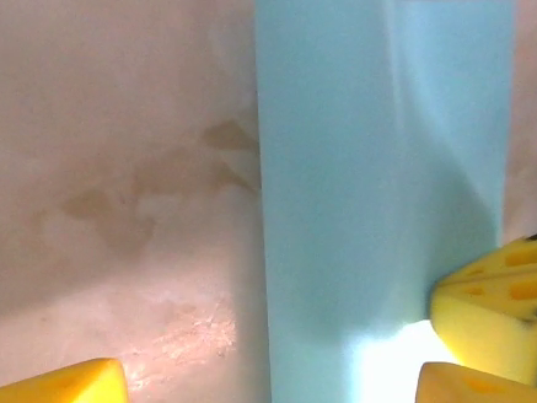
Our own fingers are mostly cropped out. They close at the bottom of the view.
Say whether the light turquoise paper sheet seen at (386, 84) is less than 30 millimeters from the pincer tips. (yes/no)
no

